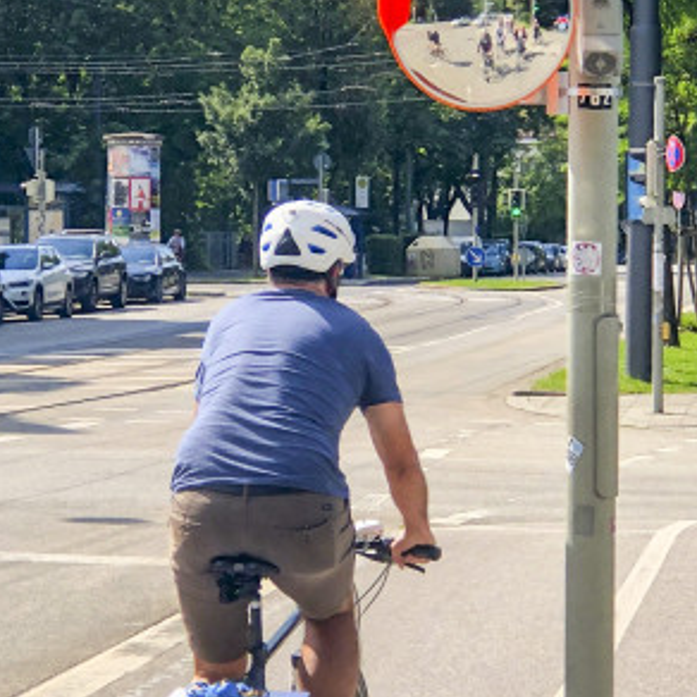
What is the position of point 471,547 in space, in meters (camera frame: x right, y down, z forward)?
(0.73, 1.18, 14.05)

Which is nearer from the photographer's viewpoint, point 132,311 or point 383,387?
point 383,387

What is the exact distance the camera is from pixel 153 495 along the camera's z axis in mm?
16457

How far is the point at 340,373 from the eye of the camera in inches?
222

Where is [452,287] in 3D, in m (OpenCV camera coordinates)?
(3.28, -1.93, 75.31)

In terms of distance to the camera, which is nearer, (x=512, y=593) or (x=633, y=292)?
(x=512, y=593)

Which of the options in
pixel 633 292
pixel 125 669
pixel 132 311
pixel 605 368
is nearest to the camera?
pixel 605 368

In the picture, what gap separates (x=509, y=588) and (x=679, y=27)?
2175 cm

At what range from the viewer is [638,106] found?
96.8 feet

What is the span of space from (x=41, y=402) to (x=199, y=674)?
815 inches

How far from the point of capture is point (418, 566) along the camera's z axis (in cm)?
602

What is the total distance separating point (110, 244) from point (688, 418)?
30.4 meters

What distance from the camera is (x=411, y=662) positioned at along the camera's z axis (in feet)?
32.5

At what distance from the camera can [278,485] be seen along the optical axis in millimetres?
5465

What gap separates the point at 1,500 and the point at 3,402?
1009cm

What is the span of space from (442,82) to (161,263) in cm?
5155

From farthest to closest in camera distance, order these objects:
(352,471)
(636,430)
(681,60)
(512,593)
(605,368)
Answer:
1. (681,60)
2. (636,430)
3. (352,471)
4. (512,593)
5. (605,368)

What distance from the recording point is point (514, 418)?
25362 millimetres

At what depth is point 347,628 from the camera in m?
5.77

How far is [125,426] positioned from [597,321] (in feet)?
58.4

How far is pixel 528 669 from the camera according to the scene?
31.9ft

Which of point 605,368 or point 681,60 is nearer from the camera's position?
point 605,368

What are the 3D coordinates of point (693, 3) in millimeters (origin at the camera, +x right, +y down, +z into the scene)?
(4603, -4611, 32018)
